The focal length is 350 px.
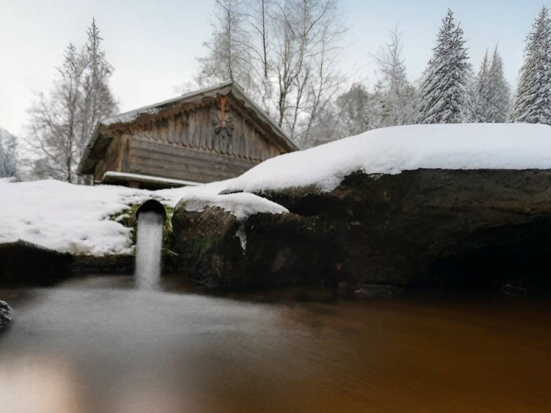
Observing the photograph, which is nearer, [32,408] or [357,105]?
[32,408]

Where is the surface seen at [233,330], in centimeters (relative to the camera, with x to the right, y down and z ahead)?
(-53, 139, 394)

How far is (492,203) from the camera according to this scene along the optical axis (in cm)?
555

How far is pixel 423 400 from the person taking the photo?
2687 mm

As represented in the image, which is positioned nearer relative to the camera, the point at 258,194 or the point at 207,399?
the point at 207,399

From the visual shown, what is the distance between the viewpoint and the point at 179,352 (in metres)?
3.20

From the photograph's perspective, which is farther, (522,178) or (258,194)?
(258,194)

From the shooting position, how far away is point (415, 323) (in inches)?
184

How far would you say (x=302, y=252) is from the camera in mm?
6456

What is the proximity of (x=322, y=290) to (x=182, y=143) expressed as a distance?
353 inches

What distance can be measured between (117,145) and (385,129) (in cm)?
984

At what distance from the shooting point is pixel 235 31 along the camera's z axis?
2167 cm

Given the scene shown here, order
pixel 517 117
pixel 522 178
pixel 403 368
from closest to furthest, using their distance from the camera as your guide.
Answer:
pixel 403 368, pixel 522 178, pixel 517 117

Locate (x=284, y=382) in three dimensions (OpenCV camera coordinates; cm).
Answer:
(2, 134, 277)

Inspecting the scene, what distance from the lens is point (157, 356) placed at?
3055mm

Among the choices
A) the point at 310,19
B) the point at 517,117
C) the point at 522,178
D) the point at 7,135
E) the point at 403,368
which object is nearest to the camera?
the point at 403,368

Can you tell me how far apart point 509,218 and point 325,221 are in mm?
2377

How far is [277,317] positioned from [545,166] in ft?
12.7

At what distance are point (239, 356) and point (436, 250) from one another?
4235 mm

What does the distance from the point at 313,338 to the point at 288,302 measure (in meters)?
1.49

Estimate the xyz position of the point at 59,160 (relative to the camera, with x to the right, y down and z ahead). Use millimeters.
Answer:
(-15779, -3375, 22294)

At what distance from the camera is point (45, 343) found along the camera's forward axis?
122 inches

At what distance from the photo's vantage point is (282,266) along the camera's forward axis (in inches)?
251
